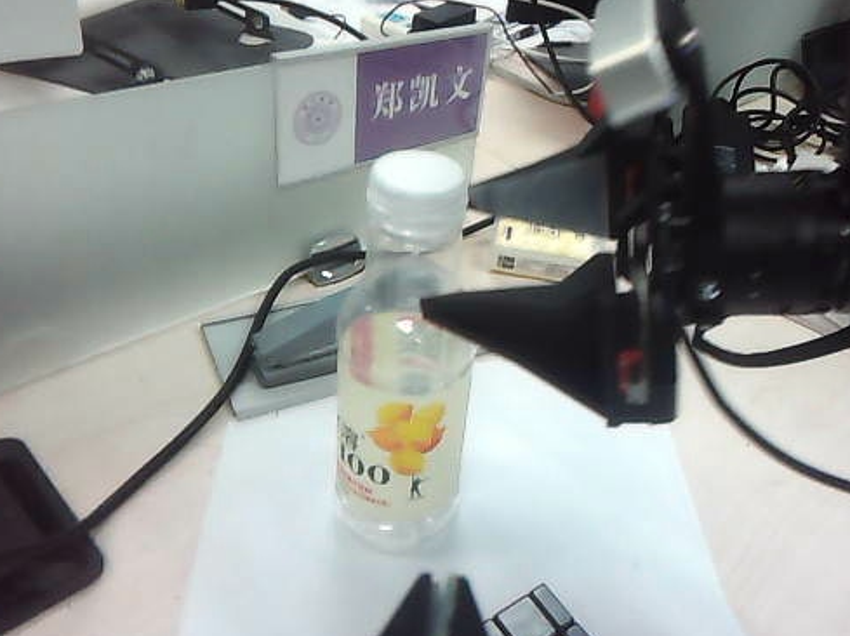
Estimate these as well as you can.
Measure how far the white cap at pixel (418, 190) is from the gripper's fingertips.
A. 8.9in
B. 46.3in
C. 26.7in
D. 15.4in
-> A
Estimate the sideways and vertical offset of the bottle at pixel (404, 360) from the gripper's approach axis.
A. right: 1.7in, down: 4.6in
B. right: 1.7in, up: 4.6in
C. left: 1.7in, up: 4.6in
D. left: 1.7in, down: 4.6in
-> D
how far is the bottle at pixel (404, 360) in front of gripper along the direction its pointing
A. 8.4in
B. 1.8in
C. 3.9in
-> A
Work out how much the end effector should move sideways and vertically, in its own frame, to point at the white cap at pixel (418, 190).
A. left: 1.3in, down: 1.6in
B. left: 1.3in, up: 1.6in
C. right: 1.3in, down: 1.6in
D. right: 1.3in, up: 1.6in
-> A
